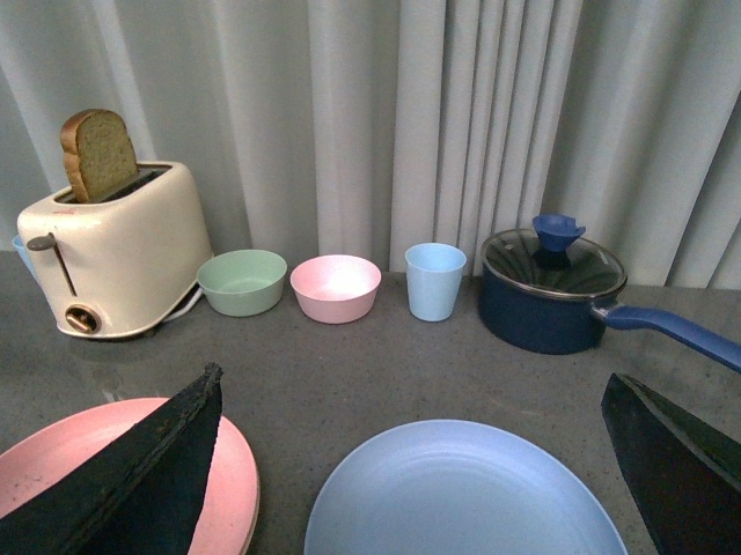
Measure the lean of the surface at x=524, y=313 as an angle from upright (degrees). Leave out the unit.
5
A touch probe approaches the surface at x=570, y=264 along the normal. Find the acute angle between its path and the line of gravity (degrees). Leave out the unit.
4
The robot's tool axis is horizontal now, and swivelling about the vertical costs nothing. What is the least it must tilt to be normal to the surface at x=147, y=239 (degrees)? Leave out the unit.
3
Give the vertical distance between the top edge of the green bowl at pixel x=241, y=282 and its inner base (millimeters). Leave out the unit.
36
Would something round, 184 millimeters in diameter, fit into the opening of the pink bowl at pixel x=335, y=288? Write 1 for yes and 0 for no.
0
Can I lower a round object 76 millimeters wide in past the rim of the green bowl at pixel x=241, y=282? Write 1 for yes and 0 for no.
1
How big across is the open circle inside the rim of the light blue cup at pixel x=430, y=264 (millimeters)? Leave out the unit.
73
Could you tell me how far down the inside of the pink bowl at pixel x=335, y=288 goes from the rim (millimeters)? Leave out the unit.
40
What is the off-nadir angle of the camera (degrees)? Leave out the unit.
60
